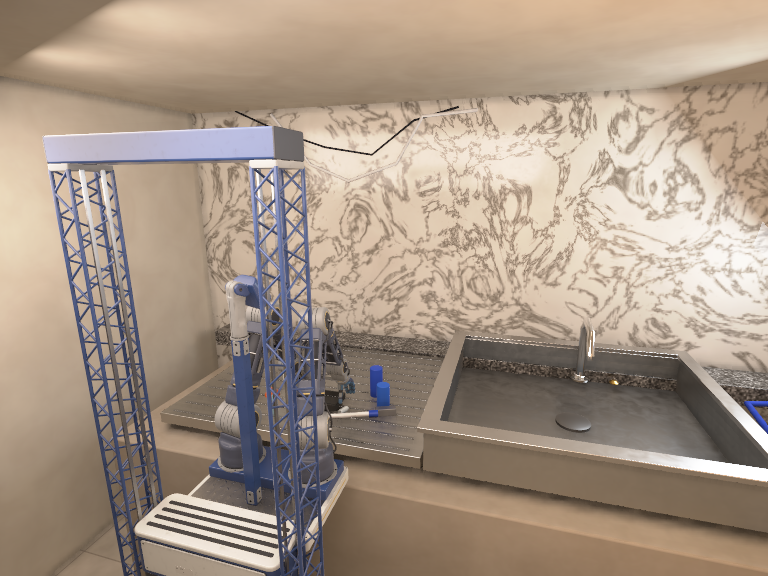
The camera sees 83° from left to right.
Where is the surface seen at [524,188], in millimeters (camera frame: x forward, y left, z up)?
(2364, -765, 542)

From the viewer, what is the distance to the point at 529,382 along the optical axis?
90.02 inches

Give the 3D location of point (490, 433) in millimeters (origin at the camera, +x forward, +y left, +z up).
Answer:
(1505, -369, -504)

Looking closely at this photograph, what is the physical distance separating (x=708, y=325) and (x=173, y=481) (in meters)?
2.695

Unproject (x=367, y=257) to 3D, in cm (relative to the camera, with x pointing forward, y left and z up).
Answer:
(271.6, 10.3, 19.1)

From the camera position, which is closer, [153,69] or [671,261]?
[153,69]

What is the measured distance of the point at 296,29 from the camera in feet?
4.084

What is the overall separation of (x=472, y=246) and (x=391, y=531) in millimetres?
1546

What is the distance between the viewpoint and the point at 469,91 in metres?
2.151

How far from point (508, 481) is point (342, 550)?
2.275 feet

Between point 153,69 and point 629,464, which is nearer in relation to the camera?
point 629,464

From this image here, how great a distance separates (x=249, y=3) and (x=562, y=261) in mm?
1954

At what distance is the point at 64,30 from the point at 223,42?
1.409ft

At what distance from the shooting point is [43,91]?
1.941m

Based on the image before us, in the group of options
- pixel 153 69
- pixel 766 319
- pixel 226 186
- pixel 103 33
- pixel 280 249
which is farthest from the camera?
pixel 226 186

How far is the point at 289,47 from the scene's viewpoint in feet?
4.642

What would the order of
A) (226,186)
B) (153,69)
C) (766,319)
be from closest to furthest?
(153,69) < (766,319) < (226,186)

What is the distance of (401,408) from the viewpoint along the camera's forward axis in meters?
1.950

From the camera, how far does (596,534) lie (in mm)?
1360

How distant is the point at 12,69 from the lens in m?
1.676

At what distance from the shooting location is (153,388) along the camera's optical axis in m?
2.665

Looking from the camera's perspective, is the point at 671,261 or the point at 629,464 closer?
the point at 629,464

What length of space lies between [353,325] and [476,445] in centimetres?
147.0
